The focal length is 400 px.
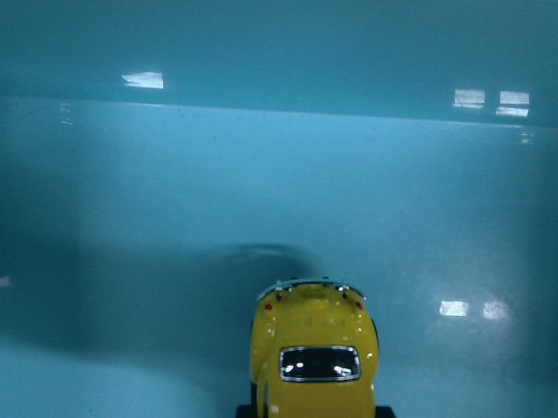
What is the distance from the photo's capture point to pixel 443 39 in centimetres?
11.7

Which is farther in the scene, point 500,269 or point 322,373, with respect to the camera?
point 500,269

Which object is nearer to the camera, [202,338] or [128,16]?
[128,16]

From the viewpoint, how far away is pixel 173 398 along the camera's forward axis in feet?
0.568

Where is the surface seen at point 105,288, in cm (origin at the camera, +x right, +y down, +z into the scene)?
(-7.4, 3.4, 17.0)

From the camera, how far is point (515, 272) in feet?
0.562

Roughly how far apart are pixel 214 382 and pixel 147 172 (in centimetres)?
9.4

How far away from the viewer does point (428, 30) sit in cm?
11.2

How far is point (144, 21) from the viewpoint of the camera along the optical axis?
0.386 ft

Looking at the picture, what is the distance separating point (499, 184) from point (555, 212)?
27 mm

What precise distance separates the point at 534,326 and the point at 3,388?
0.231 meters

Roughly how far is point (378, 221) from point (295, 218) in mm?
35

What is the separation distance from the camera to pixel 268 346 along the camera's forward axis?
12.6 centimetres

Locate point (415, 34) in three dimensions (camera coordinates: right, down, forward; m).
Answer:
(0.039, -0.050, 0.115)

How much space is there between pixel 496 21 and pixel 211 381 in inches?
6.53

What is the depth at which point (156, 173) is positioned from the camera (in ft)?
0.554

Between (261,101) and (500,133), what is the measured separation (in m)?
0.101

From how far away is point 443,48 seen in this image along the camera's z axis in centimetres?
12.2

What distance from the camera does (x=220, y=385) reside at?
0.173 meters

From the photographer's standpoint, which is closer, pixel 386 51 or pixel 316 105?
pixel 386 51

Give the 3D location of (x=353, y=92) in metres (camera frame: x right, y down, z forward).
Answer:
(0.028, -0.044, 0.154)
